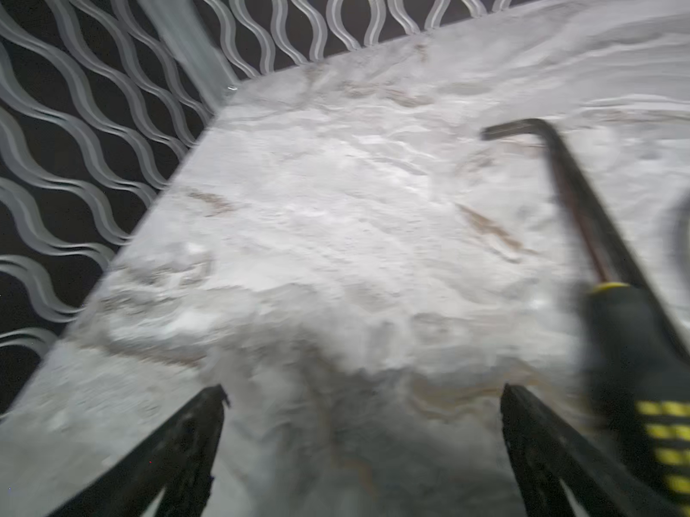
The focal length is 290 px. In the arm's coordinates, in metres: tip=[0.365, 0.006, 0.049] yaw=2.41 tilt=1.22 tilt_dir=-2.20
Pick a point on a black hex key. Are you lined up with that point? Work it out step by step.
Black hex key: pixel (575, 200)
Going straight down, the gripper lands at: (385, 433)
Gap right in the image: about 0.109 m
Gap up in the image: about 0.090 m
Image right, in the arm's axes = (cos(yaw), sin(yaw)) = (cos(2.41), sin(2.41)) = (-0.744, 0.668)
Image up, in the arm's axes = (-sin(yaw), cos(yaw)) = (-0.668, -0.744)
Move = gap right * image right + gap up * image up = 0.109 * (-0.744, 0.668) + 0.090 * (-0.668, -0.744) = (-0.141, 0.006) m
New position = tip + move = (0.365, 0.006) + (-0.141, 0.006) = (0.224, 0.012) m
Length of the move = sqrt((-0.141)^2 + 0.006^2) = 0.141 m
Lined up (within 0.02 m)? 0.141 >= 0.02, so no
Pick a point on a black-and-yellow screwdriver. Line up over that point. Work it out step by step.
Black-and-yellow screwdriver: pixel (657, 381)
Going straight down, the gripper lands at: (385, 433)
Gap right in the image: about 0.089 m
Gap up in the image: about 0.004 m
Image right, in the arm's axes = (cos(yaw), sin(yaw)) = (cos(2.41), sin(2.41)) = (-0.744, 0.668)
Image up, in the arm's axes = (-sin(yaw), cos(yaw)) = (-0.668, -0.744)
Move = gap right * image right + gap up * image up = 0.089 * (-0.744, 0.668) + 0.004 * (-0.668, -0.744) = (-0.069, 0.056) m
New position = tip + move = (0.365, 0.006) + (-0.069, 0.056) = (0.296, 0.062) m
Length of the move = sqrt((-0.069)^2 + 0.056^2) = 0.089 m
Already lined up (within 0.02 m)? 0.089 >= 0.02, so no
